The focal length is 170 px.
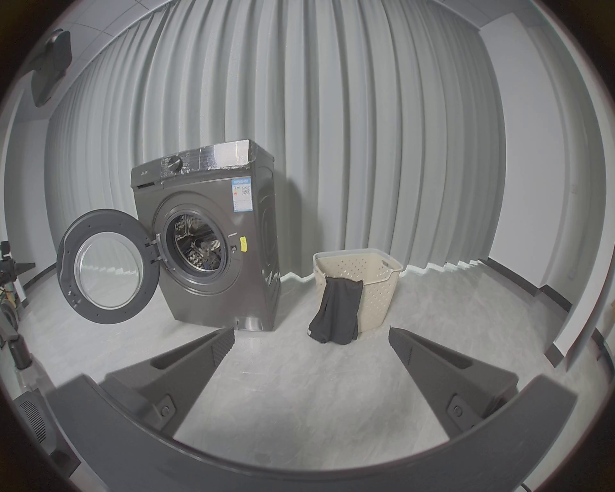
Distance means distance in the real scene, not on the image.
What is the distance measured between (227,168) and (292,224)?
0.688 m

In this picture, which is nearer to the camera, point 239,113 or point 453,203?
point 239,113

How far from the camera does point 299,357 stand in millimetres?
645

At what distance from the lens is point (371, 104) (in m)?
0.826

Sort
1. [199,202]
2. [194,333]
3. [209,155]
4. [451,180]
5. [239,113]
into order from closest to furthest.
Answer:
[209,155] < [199,202] < [194,333] < [239,113] < [451,180]

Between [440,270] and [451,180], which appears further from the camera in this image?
[440,270]

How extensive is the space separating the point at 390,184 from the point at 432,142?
50.8cm

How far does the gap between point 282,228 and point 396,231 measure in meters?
0.861

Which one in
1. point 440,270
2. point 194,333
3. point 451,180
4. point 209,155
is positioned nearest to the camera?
point 209,155

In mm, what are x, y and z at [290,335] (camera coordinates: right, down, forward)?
(-90, 448, 765)

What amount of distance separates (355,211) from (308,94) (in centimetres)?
82.8

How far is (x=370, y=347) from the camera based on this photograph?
67.8 cm

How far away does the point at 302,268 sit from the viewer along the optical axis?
123.2 centimetres

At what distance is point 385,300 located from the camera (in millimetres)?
718

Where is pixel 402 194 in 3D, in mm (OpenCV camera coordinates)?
(693, -376, 1104)

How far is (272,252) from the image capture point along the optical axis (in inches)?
32.91

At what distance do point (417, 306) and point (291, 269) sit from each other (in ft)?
3.065

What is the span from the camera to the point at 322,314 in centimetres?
63.1

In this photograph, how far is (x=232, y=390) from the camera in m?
0.475

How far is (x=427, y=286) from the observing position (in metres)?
1.090

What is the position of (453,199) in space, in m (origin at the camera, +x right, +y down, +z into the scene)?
(1.192, -0.379, 1.073)

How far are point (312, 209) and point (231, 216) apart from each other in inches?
25.80

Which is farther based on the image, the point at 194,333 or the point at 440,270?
the point at 440,270
